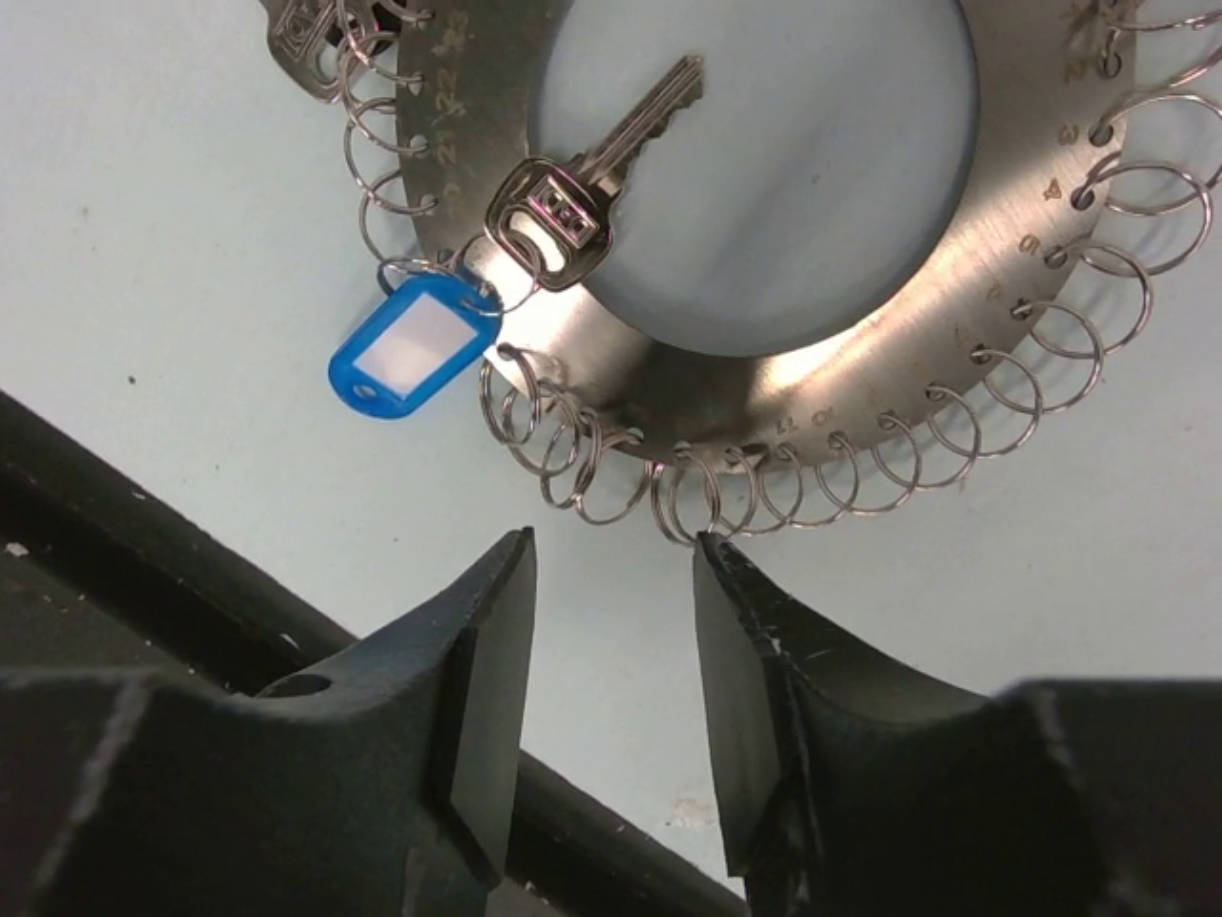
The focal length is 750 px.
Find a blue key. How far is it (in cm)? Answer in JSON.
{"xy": [440, 323], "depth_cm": 16.5}
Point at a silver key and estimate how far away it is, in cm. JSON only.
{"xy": [566, 201], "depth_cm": 15.3}
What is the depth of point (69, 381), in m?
0.191
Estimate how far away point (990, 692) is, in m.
0.194
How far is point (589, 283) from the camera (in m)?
0.168
